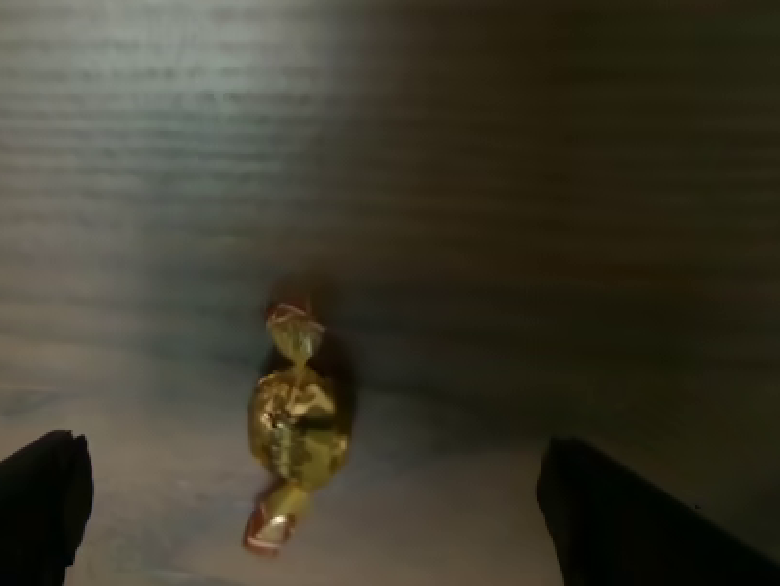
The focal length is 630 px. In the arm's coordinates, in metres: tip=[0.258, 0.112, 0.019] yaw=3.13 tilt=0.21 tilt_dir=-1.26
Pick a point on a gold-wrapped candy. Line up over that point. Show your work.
Gold-wrapped candy: at (297, 430)
Going straight down, the gripper lands at: (337, 342)
Error right in the image ≈ -0.007 m
Error up in the image ≈ -0.014 m
Image right, in the arm's axes = (cos(yaw), sin(yaw)) = (cos(3.13), sin(3.13)) = (-1.000, 0.012)
Image up, in the arm's axes = (-sin(yaw), cos(yaw)) = (-0.012, -1.000)
Move = error right × image right + error up × image up = -0.007 × (-1.000, 0.012) + (-0.014) × (-0.012, -1.000) = (0.007, 0.014) m
Goal = tip + move = (0.258, 0.112) + (0.007, 0.014) = (0.265, 0.126) m
Distance to move = √(0.007² + 0.014²) = 0.016 m
Already lined up (within 0.02 m)? 0.016 < 0.02, so yes
